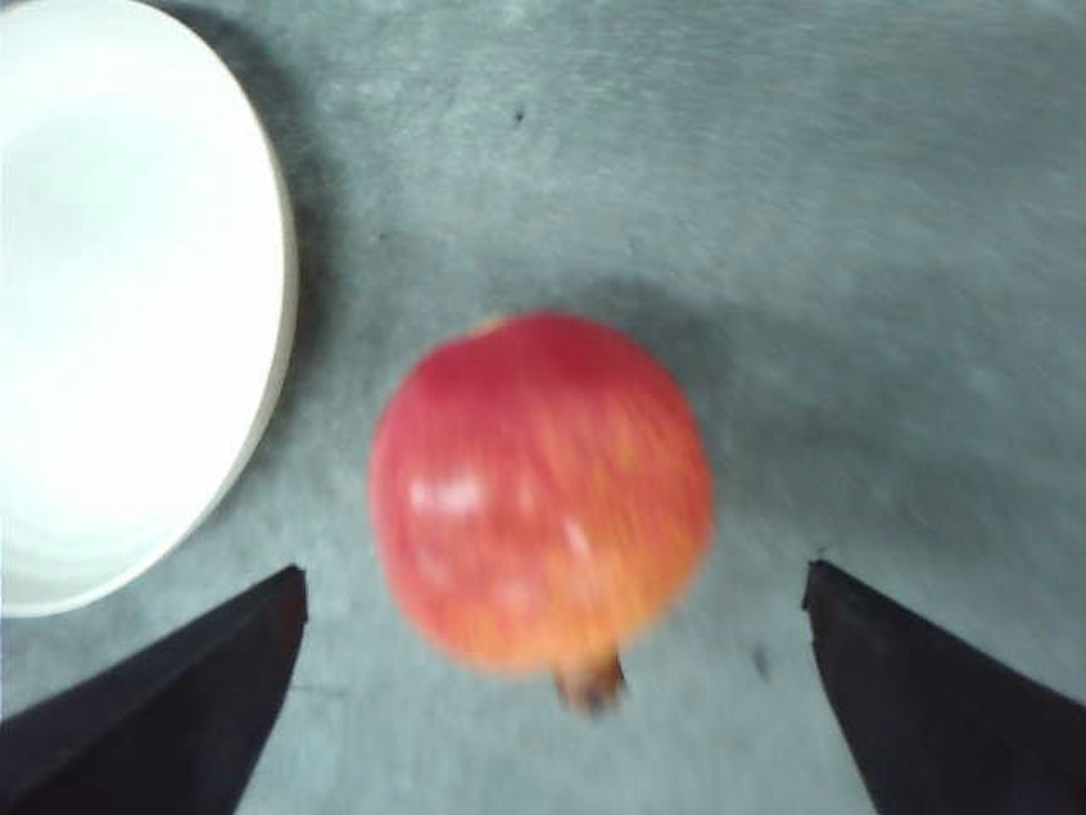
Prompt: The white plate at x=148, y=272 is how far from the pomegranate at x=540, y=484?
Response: Around 19.4 cm, point to point.

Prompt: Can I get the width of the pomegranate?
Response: I'd estimate 7.3 cm.

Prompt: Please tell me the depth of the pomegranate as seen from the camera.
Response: It's 14.4 cm away.

